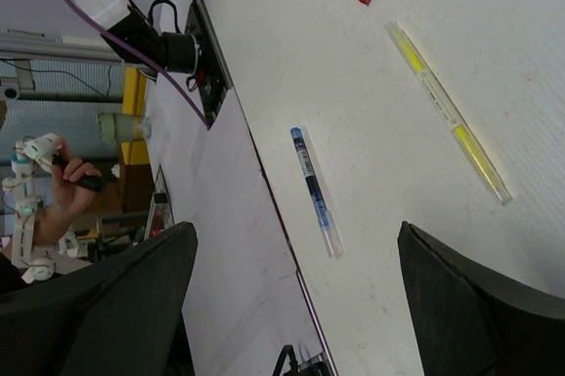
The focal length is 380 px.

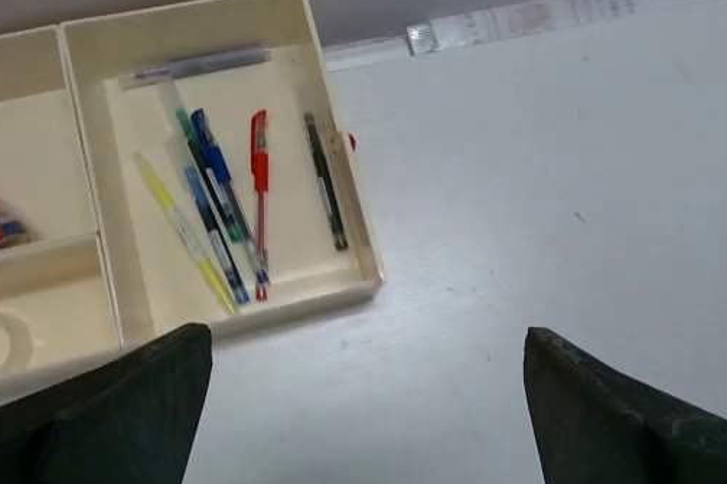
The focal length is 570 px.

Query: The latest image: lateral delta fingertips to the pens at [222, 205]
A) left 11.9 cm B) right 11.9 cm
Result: A)
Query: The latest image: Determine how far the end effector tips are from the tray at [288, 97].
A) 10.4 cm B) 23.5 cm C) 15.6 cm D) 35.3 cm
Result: D)
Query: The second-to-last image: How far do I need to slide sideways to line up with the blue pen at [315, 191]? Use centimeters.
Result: Right 0.7 cm.
